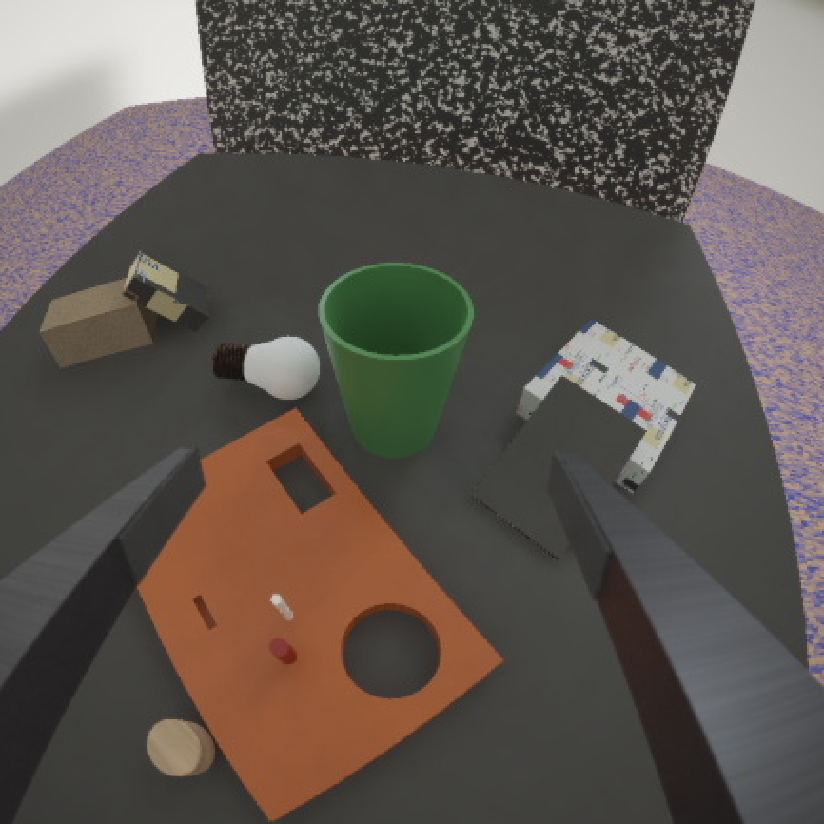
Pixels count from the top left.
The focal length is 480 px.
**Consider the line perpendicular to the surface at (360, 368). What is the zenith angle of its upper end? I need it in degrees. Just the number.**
83

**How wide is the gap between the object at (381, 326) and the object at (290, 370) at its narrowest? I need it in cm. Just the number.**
2.6

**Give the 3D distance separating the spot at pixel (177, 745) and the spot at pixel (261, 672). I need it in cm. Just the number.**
5.9

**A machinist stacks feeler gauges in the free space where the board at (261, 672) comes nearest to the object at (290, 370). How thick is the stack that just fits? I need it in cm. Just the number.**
0.8

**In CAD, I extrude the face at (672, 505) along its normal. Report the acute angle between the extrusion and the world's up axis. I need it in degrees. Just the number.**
0

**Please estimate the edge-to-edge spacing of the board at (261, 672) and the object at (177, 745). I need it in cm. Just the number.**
0.5

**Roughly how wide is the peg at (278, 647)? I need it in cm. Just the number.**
0.9

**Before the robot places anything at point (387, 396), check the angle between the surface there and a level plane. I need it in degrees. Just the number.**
83

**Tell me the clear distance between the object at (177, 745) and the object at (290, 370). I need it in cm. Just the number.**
20.9

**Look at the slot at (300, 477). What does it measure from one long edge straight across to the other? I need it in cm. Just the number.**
2.4

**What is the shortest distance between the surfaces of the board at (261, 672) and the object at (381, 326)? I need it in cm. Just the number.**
2.1

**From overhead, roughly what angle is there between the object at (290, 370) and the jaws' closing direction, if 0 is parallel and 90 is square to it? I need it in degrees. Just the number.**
7

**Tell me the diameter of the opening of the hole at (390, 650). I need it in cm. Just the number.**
5.1

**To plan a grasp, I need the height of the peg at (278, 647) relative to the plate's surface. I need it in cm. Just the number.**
2.3

